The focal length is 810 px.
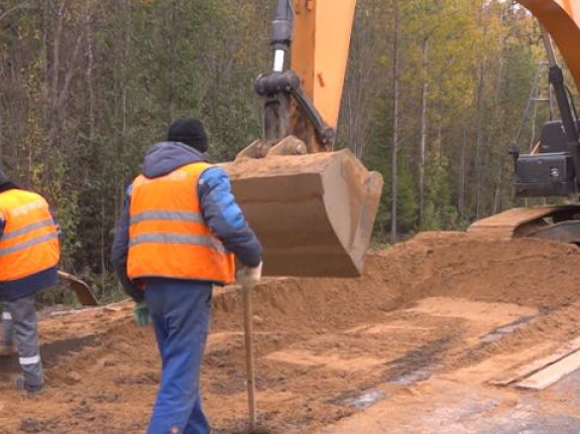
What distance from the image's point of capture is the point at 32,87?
15.4 m

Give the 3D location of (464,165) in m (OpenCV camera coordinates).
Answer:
(6.75, -1.99, 30.69)

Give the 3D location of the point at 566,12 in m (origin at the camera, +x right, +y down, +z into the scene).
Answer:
(3.32, -2.46, 9.46)

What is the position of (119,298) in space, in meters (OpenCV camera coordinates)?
(-2.86, 1.38, 13.84)

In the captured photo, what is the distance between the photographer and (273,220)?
4.72m

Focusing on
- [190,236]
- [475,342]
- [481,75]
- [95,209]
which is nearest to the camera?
[190,236]

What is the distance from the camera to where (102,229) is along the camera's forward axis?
17568 millimetres

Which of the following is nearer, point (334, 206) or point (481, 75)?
point (334, 206)

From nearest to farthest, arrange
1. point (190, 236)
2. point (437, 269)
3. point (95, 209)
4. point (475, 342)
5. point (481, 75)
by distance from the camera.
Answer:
point (190, 236) < point (475, 342) < point (437, 269) < point (95, 209) < point (481, 75)

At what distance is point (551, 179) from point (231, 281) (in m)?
7.84

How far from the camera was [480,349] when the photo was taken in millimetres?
6631

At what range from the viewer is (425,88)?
24641mm

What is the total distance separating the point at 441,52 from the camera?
2491 centimetres

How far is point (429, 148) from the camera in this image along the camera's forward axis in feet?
94.5

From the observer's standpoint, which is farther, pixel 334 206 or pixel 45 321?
pixel 45 321

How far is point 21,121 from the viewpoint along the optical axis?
14.8 m

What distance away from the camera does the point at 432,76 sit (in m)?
25.2

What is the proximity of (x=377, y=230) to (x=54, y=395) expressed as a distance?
20.7 meters

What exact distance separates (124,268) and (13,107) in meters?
11.4

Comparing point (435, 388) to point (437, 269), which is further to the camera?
point (437, 269)

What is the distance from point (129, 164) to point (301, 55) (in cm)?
1235

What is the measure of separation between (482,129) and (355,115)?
9672 mm

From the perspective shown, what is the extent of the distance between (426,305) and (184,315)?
5.22 m
